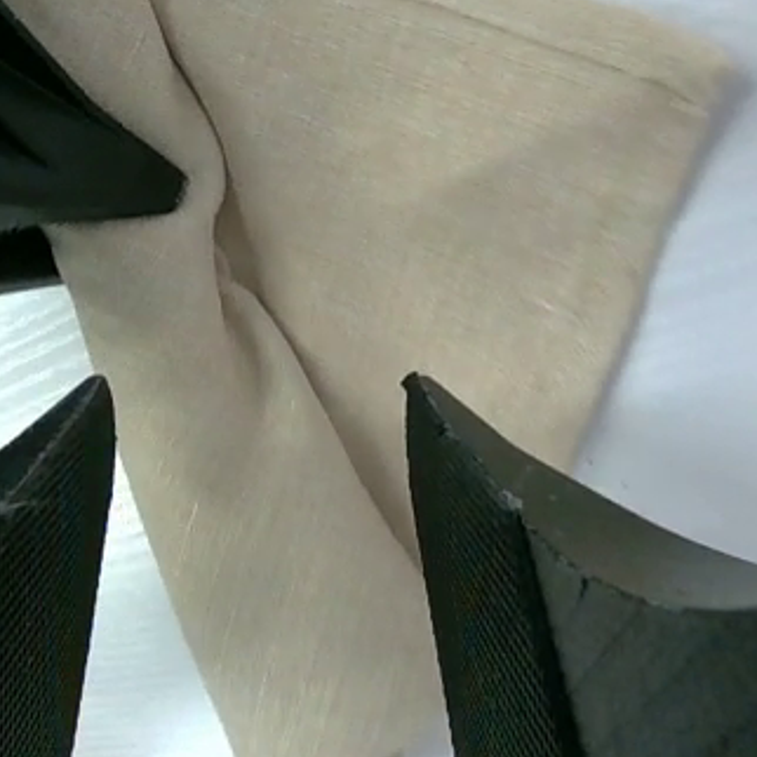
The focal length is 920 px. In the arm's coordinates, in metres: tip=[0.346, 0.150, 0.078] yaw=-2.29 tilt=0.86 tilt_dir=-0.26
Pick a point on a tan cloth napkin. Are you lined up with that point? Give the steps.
Tan cloth napkin: pixel (438, 153)
Going straight down, the gripper lands at: (400, 337)
Offset right in the picture ≈ 0.008 m
Offset up in the picture ≈ 0.042 m
Picture right, in the arm's axes = (cos(yaw), sin(yaw)) = (cos(-2.29), sin(-2.29)) = (-0.659, -0.752)
Picture up, in the arm's axes = (-sin(yaw), cos(yaw)) = (0.752, -0.659)
Move = offset right × picture right + offset up × picture up = 0.008 × (-0.659, -0.752) + 0.042 × (0.752, -0.659) = (0.026, -0.034) m
Goal = tip + move = (0.346, 0.150) + (0.026, -0.034) = (0.372, 0.116) m
Distance to move = √(0.026² + (-0.034)²) = 0.043 m
Lined up (within 0.02 m)? 0.043 ≥ 0.02, so no
